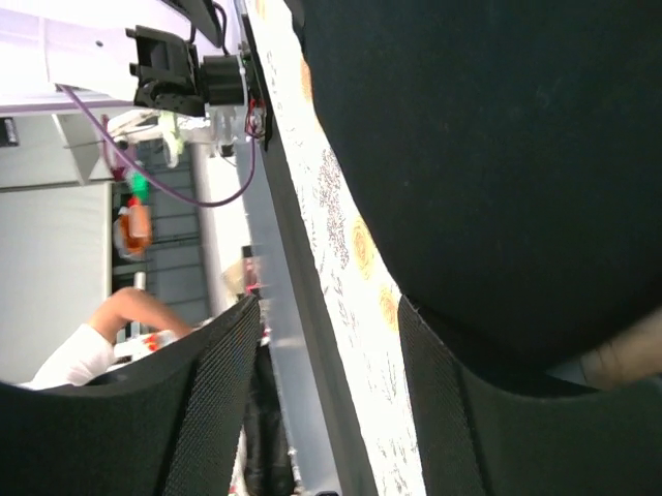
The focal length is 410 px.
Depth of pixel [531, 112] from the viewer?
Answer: Around 8.2 cm.
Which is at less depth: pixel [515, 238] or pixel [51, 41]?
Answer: Pixel [515, 238].
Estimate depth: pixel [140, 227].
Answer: Around 242.1 cm.
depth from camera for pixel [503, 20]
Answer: Around 8.3 cm.
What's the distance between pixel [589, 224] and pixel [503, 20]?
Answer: Around 4.5 cm.
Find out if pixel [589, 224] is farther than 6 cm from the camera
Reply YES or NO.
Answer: YES.
